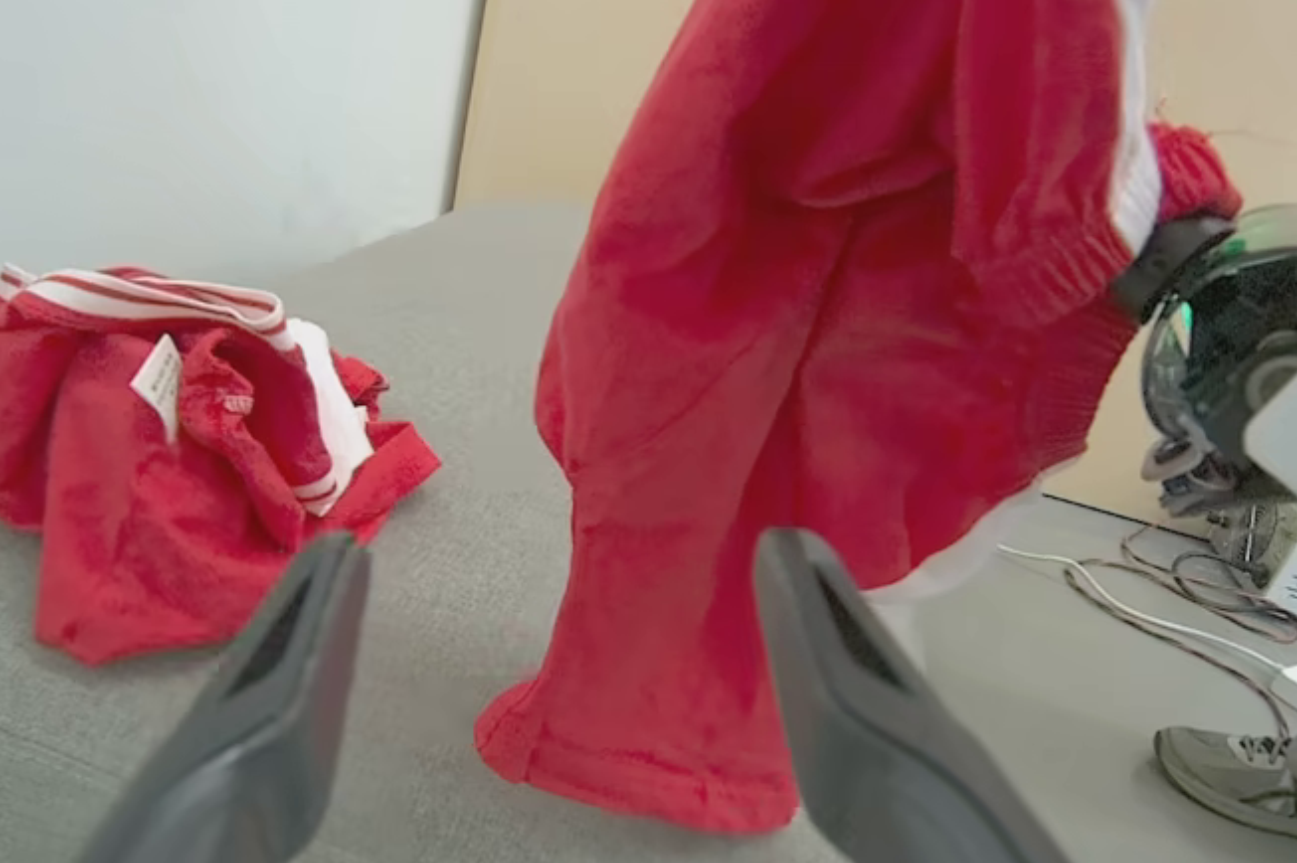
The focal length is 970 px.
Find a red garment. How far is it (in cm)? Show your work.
Position in the image: (842, 335)
Edge pixels: (615, 160), (1094, 408)
Size in the image = √((1094 − 615)² + (408 − 160)²) = 539 px
Physical size ≈ 11.7 cm
Depth = focal length × physical size / size in the image = 970 × 11.7 / 539 = 21.1 cm
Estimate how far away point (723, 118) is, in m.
0.193
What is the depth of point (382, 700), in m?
0.367
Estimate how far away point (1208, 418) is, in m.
0.193
